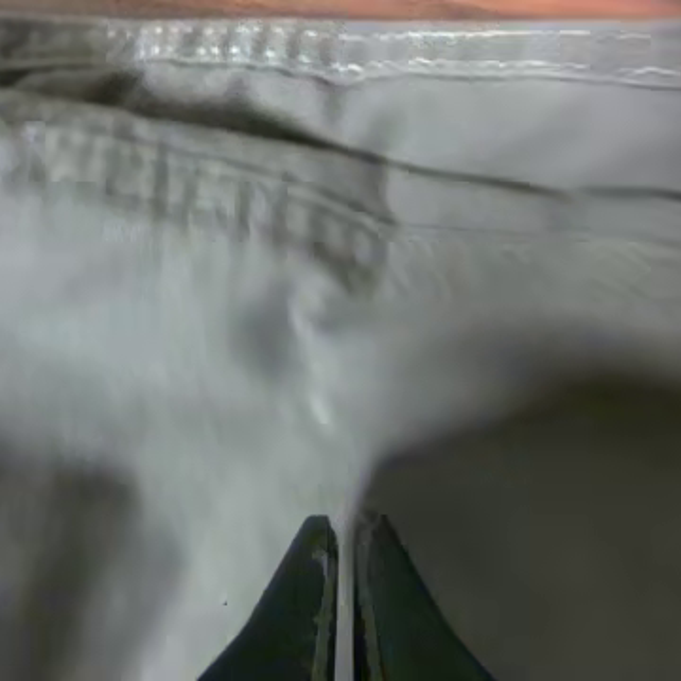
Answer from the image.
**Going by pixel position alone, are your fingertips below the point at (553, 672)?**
No.

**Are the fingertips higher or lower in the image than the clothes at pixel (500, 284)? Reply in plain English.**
The fingertips are lower in the image.

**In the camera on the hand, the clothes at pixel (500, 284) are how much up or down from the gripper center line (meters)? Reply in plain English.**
On the wrist cam picture, the clothes at pixel (500, 284) are away from where the fingers aim, vertically, by 0.029 meters up.

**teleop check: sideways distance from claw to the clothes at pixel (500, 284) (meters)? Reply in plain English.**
The horizontal offset in the image from the tool tip to the clothes at pixel (500, 284) is 0.032 meters to the right.

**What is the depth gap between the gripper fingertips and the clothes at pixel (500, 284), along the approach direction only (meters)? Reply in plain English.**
Ignoring sideways offset, the clothes at pixel (500, 284) are ahead of the fingertips along the approach axis by 0.048 meters.

